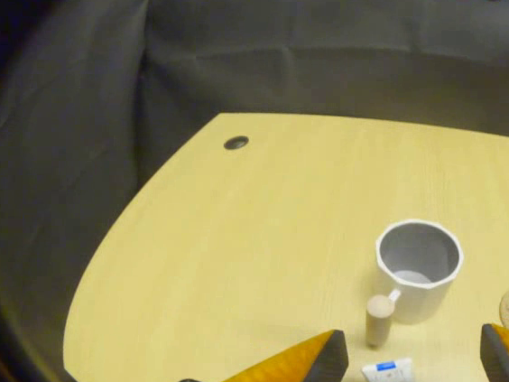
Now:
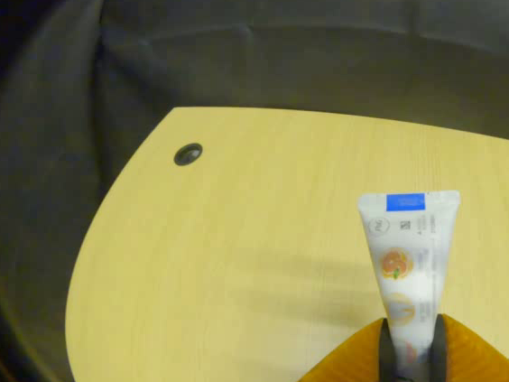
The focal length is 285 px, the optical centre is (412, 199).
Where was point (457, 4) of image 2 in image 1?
[445, 26]
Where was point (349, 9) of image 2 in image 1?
[366, 34]
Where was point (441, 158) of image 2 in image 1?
[444, 146]
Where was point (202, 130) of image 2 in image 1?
[241, 133]
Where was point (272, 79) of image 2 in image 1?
[304, 91]
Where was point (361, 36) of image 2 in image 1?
[376, 55]
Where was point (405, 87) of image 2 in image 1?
[412, 94]
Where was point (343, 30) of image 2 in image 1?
[362, 50]
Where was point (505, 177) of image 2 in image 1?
[498, 159]
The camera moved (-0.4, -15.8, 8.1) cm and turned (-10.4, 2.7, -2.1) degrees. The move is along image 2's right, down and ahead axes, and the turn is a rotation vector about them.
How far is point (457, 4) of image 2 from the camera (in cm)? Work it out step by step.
Match in image 1: (445, 26)
Lens distortion: too large to triangulate
Depth ≈ 36.1 cm
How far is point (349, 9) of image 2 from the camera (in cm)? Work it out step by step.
Match in image 1: (366, 34)
Lens distortion: too large to triangulate
Depth ≈ 37.4 cm
